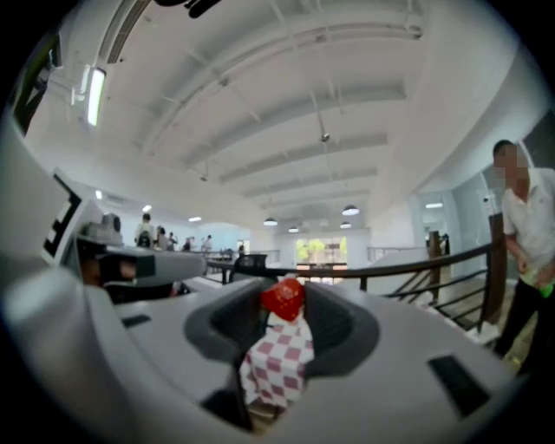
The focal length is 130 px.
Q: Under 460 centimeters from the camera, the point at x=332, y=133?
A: Yes.
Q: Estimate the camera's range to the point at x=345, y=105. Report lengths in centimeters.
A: About 176.5 centimeters.
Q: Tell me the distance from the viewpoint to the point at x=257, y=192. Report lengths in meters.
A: About 5.815 meters.
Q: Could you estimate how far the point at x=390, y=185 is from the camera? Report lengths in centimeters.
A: About 310.7 centimeters.
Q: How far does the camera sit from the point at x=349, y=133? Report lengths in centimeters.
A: About 273.4 centimeters.
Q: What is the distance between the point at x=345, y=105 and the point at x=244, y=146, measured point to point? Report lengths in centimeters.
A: About 265.1 centimeters.
